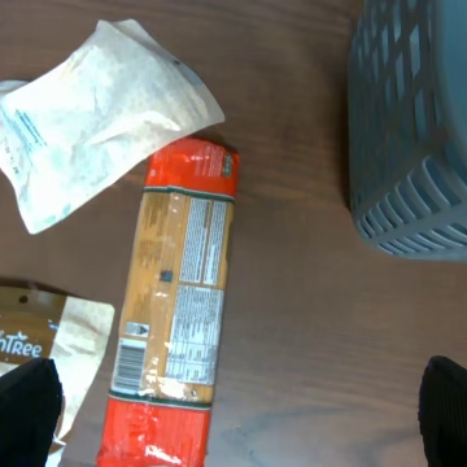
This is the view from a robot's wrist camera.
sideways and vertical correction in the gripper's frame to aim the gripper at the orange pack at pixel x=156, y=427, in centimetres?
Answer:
5.7 centimetres left and 21.9 centimetres down
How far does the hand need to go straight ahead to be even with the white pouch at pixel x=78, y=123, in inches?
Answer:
approx. 12.4 inches
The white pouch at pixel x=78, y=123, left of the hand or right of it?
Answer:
left
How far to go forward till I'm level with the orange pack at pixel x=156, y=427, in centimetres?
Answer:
approx. 16.6 centimetres
